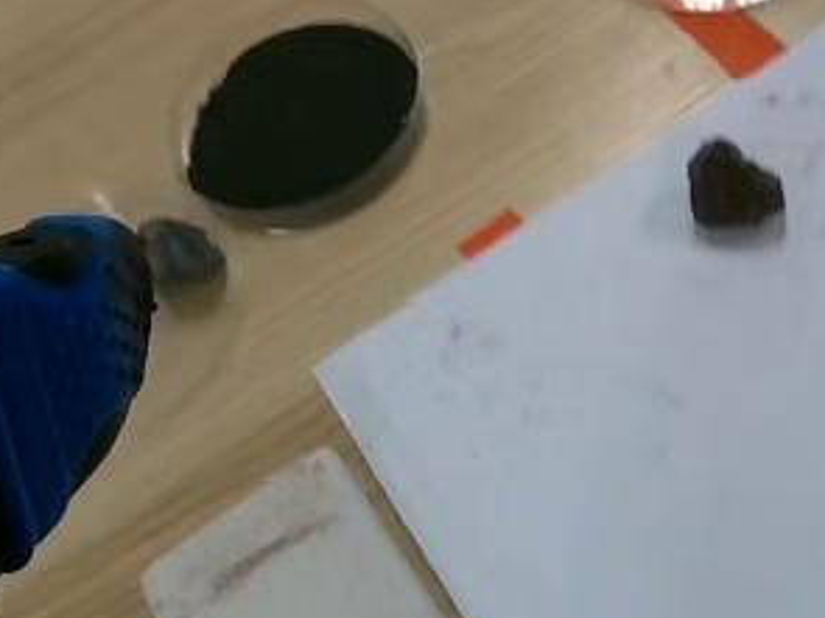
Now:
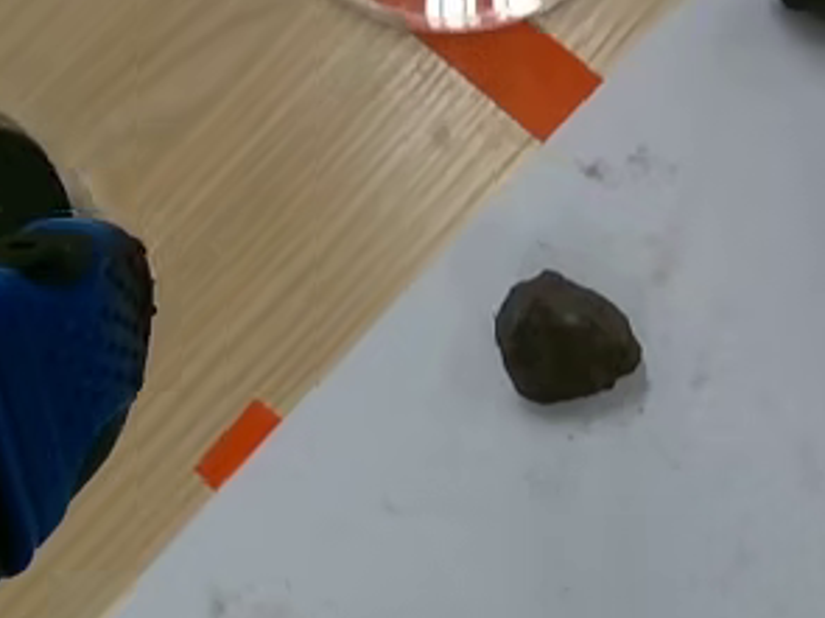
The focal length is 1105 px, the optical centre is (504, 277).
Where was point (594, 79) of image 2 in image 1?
[782, 48]
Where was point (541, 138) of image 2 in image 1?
[736, 78]
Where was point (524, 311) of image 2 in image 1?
[709, 153]
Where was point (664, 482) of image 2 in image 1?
[786, 294]
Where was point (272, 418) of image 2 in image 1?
[518, 221]
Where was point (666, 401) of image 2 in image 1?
[798, 245]
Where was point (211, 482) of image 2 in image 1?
[466, 255]
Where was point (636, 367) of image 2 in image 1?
[779, 219]
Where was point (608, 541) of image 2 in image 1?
[739, 325]
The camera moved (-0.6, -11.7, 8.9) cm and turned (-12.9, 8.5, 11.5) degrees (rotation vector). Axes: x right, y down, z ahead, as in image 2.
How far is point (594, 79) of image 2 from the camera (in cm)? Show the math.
Match in image 1: (782, 48)
Lens distortion: small
With the camera's turn undone = (782, 48) rotated by (12.9, -8.5, -11.5) degrees = (549, -258)
Parallax in y = -258 − 79 = -337 px
Pixels from centre = -258 − 277 = -535 px
Depth = (focal length × move down − pixels from centre × move ahead) / parallax = (1105 × (-11.7) − (-535) × 8.9) / (-337) = (-12928.5 − (-4761.5)) / (-337) = -8167 / (-337) = 24.2 cm
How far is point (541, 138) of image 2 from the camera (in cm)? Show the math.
Match in image 1: (736, 78)
Lens distortion: small
With the camera's turn undone = (736, 78) rotated by (12.9, -8.5, -11.5) degrees = (508, -216)
Parallax in y = -216 − 138 = -354 px
Pixels from centre = -216 − 277 = -493 px
Depth = (focal length × move down − pixels from centre × move ahead) / parallax = (1105 × (-11.7) − (-493) × 8.9) / (-354) = (-12928.5 − (-4387.7)) / (-354) = -8540.8 / (-354) = 24.1 cm
